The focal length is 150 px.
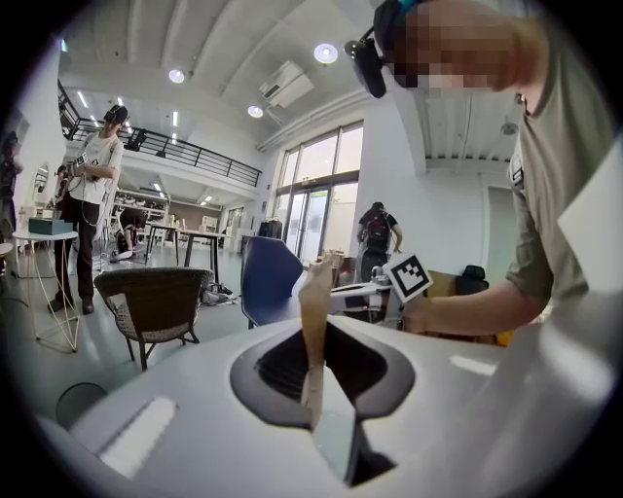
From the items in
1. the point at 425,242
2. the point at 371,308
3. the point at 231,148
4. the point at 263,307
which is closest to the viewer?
the point at 371,308

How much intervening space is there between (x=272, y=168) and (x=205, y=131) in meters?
2.850

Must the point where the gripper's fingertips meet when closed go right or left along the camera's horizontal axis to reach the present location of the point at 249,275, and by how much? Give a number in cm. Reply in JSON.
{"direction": "left", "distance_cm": 34.1}

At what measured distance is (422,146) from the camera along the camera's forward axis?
1.461 metres

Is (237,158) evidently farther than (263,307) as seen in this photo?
Yes

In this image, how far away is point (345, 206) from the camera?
11.500 feet

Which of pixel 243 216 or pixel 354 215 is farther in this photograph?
pixel 243 216

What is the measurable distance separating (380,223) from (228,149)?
591.4cm

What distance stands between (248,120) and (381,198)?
5700 mm

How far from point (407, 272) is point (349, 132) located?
15.702 feet

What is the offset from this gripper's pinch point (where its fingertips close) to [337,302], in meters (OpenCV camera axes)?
(0.033, 0.042, 0.137)

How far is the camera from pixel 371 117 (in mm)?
2713

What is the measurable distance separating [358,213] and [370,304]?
2854 mm

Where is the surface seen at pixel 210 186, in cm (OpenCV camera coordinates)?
(-361.4, -216.7, 430.4)

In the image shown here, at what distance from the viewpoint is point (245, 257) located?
0.702 metres

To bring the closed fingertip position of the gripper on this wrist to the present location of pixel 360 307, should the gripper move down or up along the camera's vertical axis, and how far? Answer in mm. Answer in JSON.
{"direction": "down", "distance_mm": 49}

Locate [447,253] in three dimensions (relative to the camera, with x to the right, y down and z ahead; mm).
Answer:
(2094, 86, 1843)

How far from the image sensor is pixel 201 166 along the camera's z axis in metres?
3.983

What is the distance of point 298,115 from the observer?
13.239 feet

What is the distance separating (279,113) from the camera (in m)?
3.983

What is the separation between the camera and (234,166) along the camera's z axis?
4.734 metres

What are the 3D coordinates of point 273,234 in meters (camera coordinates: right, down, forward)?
(-1.192, -0.382, 4.176)

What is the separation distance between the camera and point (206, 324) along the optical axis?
1.036 m

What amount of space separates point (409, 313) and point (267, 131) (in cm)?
717.9

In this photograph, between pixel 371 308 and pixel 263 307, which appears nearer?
pixel 371 308

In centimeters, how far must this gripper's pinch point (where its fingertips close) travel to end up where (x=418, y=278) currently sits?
18.4

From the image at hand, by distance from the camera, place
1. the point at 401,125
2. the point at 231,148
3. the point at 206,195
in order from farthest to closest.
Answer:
1. the point at 206,195
2. the point at 231,148
3. the point at 401,125
